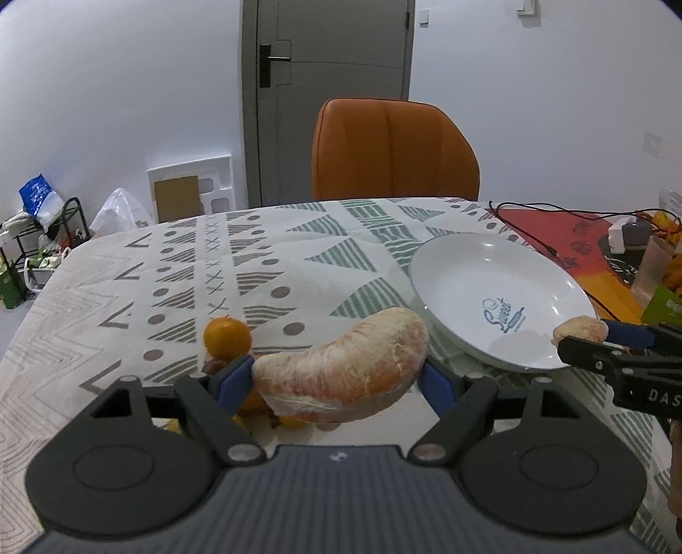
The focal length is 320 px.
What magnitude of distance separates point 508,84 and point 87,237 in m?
2.16

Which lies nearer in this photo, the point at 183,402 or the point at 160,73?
the point at 183,402

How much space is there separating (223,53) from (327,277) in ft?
4.84

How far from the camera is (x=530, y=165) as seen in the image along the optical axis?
88.1 centimetres

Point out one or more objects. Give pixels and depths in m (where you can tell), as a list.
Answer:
- small orange (227, 337): 0.221 m
- clear cup (652, 269)
- large peeled pomelo segment (341, 367): 0.124 m
- orange chair (394, 149): 0.760 m

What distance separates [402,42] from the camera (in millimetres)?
1320

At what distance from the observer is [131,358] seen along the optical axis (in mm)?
224

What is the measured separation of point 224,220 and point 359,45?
1.45m

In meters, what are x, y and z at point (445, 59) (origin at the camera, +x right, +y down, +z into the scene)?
(0.497, -1.046, 1.135)

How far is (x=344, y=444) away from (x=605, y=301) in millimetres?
408

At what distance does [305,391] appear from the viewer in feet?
0.40

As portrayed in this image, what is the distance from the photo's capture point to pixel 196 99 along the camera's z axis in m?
1.25

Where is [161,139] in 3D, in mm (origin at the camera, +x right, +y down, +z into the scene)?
(-893, -734, 1301)

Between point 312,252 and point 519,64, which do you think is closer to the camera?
point 312,252

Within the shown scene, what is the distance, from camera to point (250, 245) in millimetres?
380

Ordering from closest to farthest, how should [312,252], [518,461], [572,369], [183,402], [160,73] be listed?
[518,461] → [183,402] → [572,369] → [312,252] → [160,73]

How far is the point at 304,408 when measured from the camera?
0.12m

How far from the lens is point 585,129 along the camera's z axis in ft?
2.03
